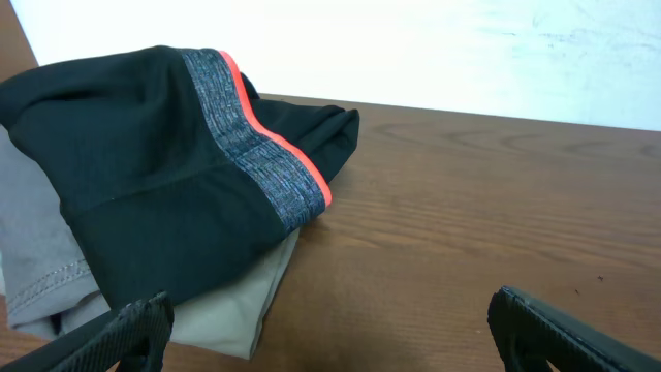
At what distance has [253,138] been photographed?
248mm

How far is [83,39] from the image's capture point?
56.3cm

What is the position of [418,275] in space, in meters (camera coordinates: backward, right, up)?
(-0.305, 0.078, -0.081)

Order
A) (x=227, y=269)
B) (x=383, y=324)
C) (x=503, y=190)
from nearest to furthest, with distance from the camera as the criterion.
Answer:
(x=227, y=269), (x=383, y=324), (x=503, y=190)

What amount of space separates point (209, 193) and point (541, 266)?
31.4cm

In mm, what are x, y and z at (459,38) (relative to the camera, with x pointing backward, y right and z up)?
(-539, 203, 238)

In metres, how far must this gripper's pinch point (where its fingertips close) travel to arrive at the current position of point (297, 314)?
0.183

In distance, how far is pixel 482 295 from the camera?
293 mm

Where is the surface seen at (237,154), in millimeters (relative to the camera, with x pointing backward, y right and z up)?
(-234, -67, 22)

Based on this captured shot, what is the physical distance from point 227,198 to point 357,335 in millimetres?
143

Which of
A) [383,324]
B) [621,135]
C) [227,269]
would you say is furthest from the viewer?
[621,135]

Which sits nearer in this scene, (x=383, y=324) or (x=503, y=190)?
(x=383, y=324)

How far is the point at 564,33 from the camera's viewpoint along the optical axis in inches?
20.74

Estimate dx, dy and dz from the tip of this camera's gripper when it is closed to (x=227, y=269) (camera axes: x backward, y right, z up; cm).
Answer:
(-11.0, -6.4, -1.7)

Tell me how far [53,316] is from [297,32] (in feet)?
1.605

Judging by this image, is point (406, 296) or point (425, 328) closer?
point (425, 328)

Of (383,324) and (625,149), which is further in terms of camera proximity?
(625,149)

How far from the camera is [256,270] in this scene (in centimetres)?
25.0

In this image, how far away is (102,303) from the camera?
209mm

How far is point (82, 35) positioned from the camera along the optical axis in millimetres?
559

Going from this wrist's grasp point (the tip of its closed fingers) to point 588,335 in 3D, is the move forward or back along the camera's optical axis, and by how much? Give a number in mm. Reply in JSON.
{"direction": "back", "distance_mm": 30}

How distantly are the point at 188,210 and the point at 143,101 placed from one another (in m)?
0.088

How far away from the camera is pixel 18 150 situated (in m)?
0.212

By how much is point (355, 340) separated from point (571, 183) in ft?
1.264

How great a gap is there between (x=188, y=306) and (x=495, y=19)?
57.2cm

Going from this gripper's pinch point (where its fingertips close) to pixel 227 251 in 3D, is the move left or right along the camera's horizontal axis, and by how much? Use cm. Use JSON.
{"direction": "left", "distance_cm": 6.2}

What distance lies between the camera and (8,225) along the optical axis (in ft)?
0.672
